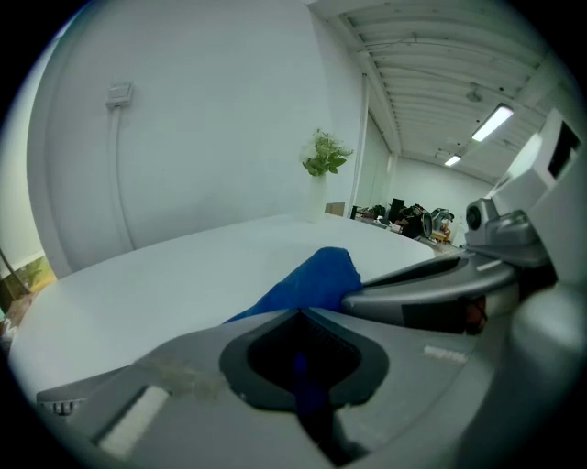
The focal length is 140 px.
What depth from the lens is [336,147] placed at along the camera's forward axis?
1.151 feet

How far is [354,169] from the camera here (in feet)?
4.72

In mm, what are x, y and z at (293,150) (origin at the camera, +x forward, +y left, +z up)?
(717, 27, 501)

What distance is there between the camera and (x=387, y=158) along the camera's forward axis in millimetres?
3095

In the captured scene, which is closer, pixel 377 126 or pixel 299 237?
pixel 299 237

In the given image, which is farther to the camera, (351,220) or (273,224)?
(351,220)

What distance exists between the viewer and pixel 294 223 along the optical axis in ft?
1.66

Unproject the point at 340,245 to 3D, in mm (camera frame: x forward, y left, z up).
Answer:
(369, -118, -20)

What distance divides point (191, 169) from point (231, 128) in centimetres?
23.2

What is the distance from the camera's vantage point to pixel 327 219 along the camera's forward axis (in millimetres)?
585

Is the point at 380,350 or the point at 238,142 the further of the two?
the point at 238,142

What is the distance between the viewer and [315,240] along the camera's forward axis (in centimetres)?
38.7

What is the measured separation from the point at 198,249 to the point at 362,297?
0.37 metres

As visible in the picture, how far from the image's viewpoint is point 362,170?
2.01 m

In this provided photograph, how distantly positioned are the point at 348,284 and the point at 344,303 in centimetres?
1.6

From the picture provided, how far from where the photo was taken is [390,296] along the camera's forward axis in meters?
0.06

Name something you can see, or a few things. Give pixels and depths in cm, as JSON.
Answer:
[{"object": "blue cloth", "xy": [313, 283], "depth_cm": 10.5}]

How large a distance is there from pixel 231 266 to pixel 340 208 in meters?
1.36
